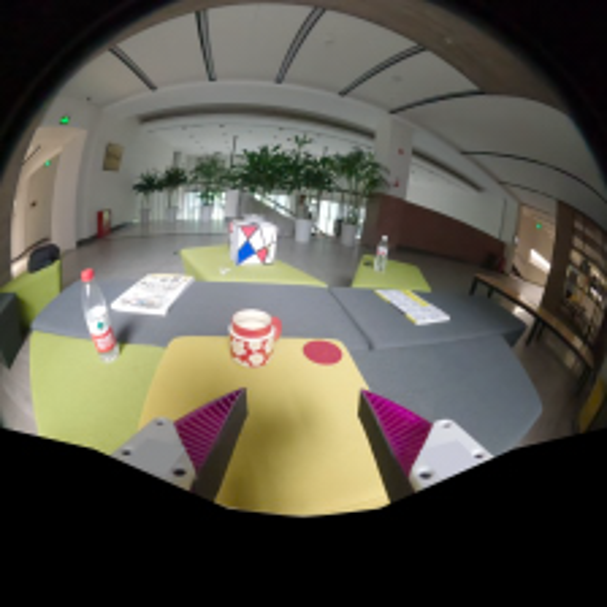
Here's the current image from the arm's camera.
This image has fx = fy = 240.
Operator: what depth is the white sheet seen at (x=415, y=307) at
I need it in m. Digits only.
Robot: 0.95
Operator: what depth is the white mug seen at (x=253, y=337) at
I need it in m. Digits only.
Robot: 0.43
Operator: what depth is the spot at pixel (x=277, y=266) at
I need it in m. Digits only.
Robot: 1.24
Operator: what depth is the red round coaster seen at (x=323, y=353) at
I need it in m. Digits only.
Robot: 0.53
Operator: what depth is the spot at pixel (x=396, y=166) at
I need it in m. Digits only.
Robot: 4.01
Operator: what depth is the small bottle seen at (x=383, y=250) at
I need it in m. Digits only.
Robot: 1.42
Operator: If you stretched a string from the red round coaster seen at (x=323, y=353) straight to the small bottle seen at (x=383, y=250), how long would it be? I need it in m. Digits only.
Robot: 1.10
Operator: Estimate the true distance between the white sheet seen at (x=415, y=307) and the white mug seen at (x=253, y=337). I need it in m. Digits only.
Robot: 0.78
